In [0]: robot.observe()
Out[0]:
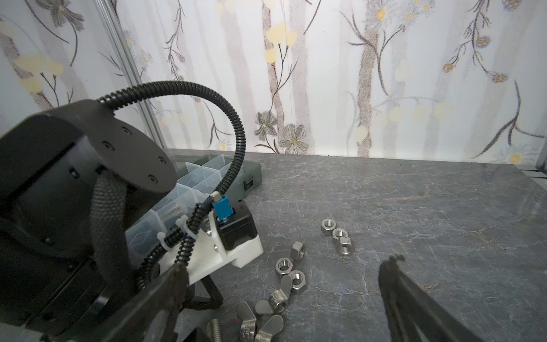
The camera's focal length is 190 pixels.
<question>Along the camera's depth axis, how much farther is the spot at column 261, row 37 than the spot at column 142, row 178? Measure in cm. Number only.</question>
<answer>41.9</answer>
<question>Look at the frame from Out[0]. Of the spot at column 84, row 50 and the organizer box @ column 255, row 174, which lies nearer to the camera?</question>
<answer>organizer box @ column 255, row 174</answer>
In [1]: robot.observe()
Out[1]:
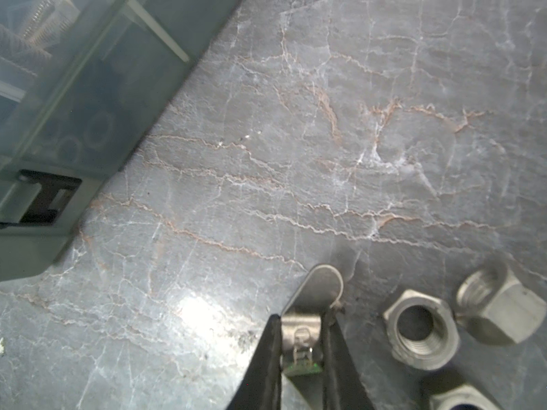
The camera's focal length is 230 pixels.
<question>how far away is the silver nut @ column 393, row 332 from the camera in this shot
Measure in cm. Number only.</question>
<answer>8.8</answer>
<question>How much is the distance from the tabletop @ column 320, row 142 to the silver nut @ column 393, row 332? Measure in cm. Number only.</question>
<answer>8.4</answer>
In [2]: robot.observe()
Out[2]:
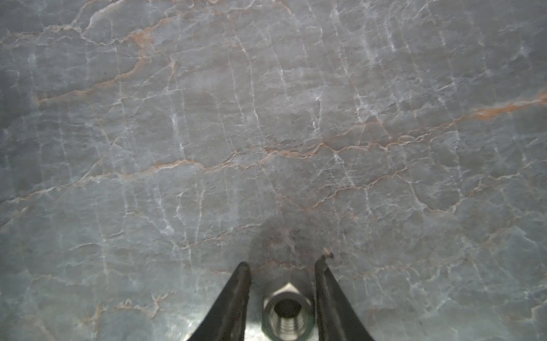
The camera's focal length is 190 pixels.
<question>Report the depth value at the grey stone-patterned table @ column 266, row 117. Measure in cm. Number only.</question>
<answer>10.8</answer>
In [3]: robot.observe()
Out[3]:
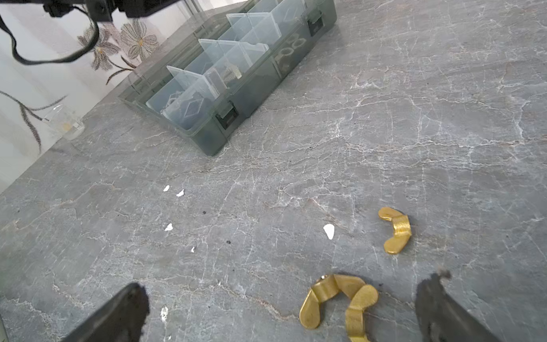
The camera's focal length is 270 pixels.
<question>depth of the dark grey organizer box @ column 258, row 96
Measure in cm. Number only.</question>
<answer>36.4</answer>
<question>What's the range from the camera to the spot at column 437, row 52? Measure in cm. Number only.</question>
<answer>29.4</answer>
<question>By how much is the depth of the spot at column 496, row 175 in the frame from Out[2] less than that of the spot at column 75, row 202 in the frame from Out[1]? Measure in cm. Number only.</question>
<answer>4.1</answer>
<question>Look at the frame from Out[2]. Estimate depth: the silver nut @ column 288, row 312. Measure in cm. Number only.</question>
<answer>9.4</answer>
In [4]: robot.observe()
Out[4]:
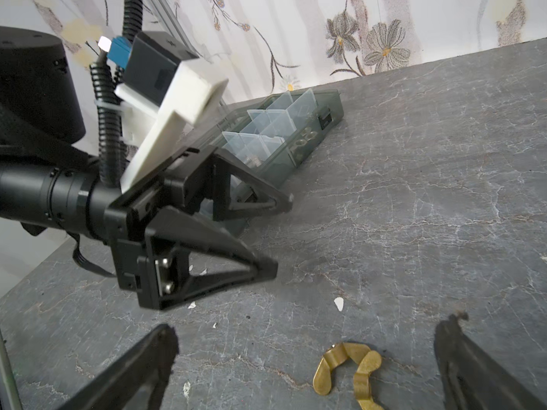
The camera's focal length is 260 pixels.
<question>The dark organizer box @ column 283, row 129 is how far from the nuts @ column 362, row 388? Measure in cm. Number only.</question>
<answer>36.0</answer>
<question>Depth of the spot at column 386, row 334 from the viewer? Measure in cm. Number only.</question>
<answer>20.2</answer>
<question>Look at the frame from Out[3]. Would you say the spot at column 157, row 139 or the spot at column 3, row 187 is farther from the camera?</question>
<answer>spot at column 3, row 187</answer>
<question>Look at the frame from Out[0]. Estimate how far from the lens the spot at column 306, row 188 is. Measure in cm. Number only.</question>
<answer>45.5</answer>
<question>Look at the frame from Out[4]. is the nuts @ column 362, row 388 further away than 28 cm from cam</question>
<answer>no</answer>
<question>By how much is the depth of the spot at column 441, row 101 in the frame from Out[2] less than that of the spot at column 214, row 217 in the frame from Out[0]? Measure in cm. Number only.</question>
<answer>6.5</answer>
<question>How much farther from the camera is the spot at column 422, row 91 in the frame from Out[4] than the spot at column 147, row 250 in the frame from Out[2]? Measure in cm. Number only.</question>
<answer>31.3</answer>
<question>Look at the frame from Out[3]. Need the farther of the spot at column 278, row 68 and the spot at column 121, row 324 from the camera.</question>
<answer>spot at column 278, row 68</answer>
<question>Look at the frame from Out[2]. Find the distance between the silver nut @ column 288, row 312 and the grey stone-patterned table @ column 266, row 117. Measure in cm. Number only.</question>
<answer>9.5</answer>
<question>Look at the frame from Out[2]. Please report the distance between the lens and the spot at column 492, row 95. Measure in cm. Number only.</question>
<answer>10.3</answer>
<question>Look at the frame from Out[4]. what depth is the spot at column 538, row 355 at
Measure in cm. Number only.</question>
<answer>15.1</answer>
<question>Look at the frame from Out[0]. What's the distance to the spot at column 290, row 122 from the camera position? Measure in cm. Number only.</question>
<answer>60.4</answer>
